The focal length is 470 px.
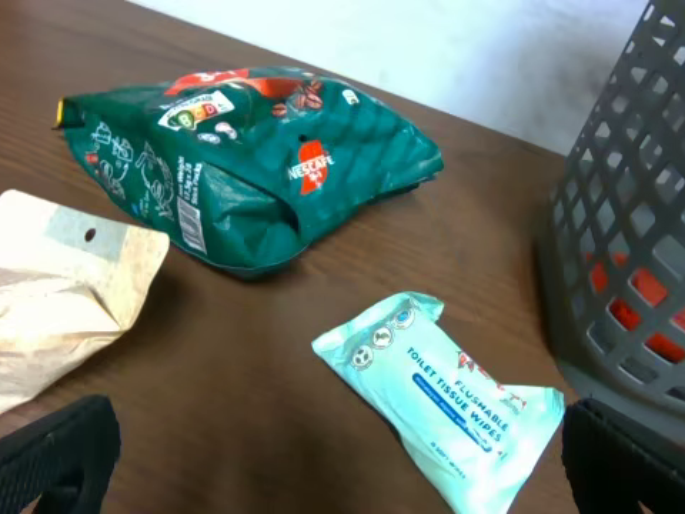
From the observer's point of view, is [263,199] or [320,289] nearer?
[263,199]

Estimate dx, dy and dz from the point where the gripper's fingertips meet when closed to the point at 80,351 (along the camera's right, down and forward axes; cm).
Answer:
(-11.1, 0.7, 10.1)

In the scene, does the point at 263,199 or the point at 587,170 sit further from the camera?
the point at 587,170

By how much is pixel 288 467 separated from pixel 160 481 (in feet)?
0.193

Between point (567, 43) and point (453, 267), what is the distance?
1.101 feet

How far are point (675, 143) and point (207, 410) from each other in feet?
0.906

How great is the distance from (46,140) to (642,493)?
412mm

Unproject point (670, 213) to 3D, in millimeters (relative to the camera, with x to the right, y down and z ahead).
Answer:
(162, -22, 229)

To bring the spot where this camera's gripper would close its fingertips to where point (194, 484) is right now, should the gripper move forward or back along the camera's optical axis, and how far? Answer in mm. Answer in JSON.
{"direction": "forward", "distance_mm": 114}

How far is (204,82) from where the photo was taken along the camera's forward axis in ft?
1.003

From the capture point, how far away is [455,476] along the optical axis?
221mm

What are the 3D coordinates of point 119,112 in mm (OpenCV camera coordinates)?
(-136, -88, 279)

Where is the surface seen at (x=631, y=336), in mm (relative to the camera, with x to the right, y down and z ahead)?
(160, 44, 256)

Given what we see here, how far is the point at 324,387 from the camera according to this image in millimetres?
262

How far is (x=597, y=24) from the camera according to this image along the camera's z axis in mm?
505

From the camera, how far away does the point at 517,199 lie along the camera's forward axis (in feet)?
1.579

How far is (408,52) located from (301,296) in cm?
39.1

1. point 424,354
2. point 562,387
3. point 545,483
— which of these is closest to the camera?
point 424,354

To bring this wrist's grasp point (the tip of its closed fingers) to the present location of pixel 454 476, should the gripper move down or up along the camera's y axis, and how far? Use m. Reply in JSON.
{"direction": "down", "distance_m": 0.071}

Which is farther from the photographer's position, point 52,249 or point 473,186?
point 473,186

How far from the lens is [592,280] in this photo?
28.7 centimetres

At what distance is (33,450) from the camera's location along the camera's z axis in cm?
7.1

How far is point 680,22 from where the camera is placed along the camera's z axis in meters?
0.267

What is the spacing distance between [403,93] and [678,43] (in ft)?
1.193

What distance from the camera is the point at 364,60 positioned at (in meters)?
0.580

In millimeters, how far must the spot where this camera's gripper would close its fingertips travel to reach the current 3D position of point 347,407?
169

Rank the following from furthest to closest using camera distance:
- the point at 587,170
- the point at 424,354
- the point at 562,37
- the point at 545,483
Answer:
the point at 562,37 > the point at 587,170 > the point at 545,483 > the point at 424,354
